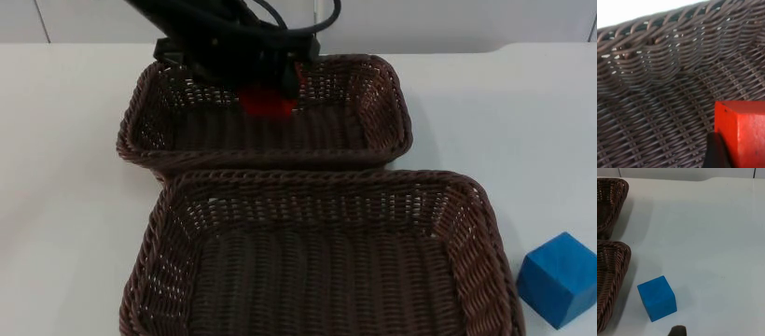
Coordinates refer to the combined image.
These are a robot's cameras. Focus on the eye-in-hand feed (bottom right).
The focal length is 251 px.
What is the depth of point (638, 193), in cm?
68.4
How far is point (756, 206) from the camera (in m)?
0.64
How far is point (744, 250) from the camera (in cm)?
54.3
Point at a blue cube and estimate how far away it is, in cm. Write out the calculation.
Position in the image: (657, 298)
Opposite edges: (651, 280), (665, 316)
Apparent size = √((665 - 651)² + (316 - 280)²) = 39 px
Actual size ≈ 6.7 cm
Distance from the camera = focal length · actual size / apparent size = 251 · 6.7 / 39 = 43.1 cm
